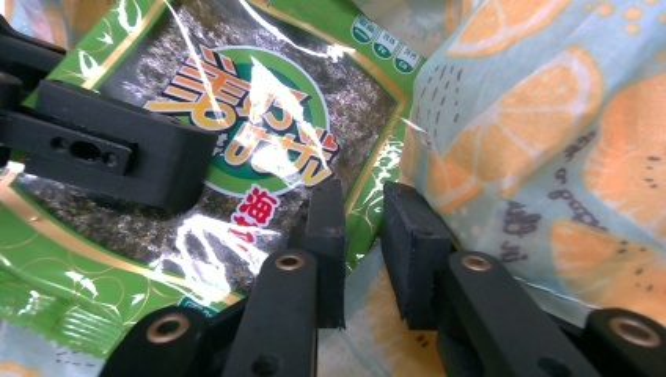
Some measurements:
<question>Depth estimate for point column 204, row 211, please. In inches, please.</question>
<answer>The camera is 4.8 inches from point column 204, row 211.</answer>
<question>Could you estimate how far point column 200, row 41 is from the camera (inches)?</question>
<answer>I'd say 4.9 inches.</answer>
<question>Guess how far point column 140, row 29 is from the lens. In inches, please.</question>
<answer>4.7 inches or so.</answer>
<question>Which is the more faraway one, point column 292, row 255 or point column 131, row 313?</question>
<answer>That would be point column 131, row 313.</answer>
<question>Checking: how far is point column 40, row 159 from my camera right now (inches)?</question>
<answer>Close to 3.1 inches.</answer>
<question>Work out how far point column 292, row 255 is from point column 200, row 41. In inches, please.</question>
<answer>~3.8 inches</answer>
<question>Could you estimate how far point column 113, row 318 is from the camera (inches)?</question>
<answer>It's about 4.3 inches away.</answer>
